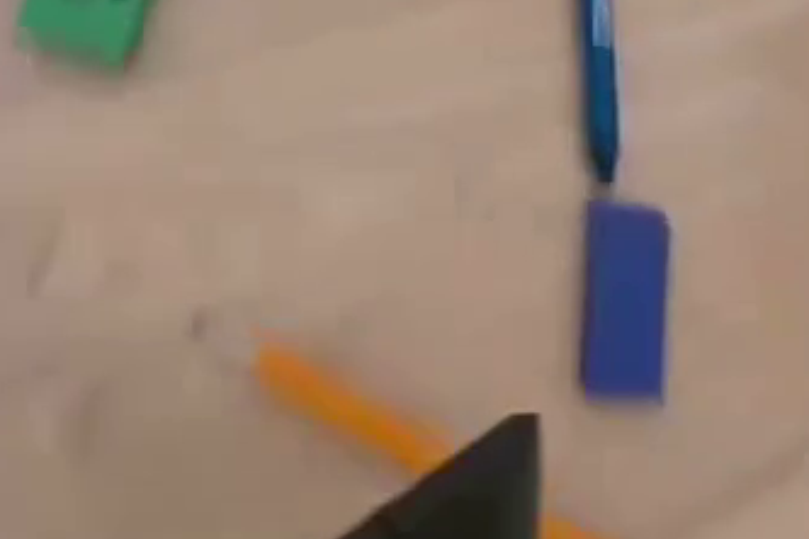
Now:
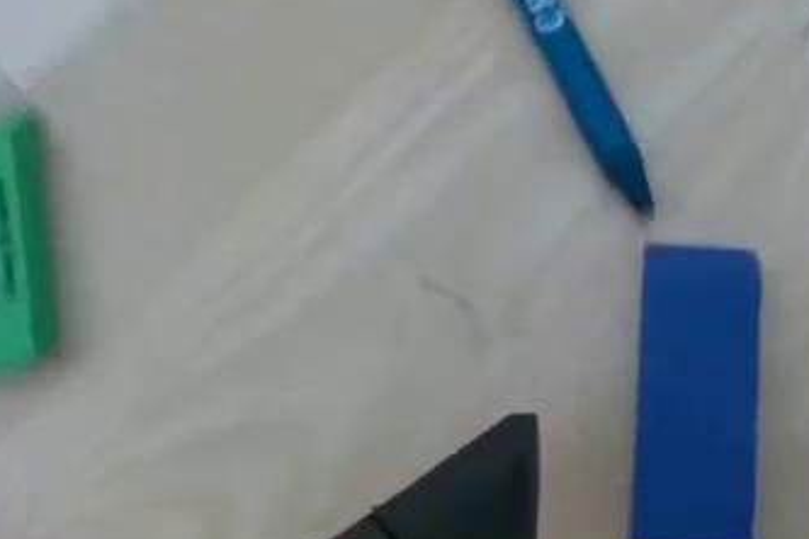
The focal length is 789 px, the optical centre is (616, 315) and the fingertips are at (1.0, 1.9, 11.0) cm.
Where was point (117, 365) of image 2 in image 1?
[179, 99]
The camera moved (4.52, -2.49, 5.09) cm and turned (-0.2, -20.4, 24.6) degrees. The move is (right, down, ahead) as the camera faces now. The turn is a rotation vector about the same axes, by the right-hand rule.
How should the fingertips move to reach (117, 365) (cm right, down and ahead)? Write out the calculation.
Same point in image 1: (179, 99)
Lens distortion: small
Corrected for the turn = (179, 99) rotated by (0.2, 20.4, -24.6) degrees = (448, 245)
Shift in x = 448 − 117 = 331 px
Pixels from centre = 448 − 616 = -168 px
Depth = (focal length × move right − pixels from centre × move ahead) / shift = (789 × 4.52 − (-168) × 5.09) / 331 = (3566.28 − (-855.12)) / 331 = 4421.4 / 331 = 13.4 cm
Right of the camera = (x − centre x) × depth / focal length = (117 − 616) × 13.4 / 789 = -8.5 cm
Down from the camera = (y − centre y) × depth / focal length = (365 − 315) × 13.4 / 789 = 0.8 cm
Offset = (right, down, depth) − fingertips = (-8.5, 0.8, 13.4) − (1.0, 1.9, 11.0) = (-9.5, -1.1, 2.4) cm
Between the fingers? no
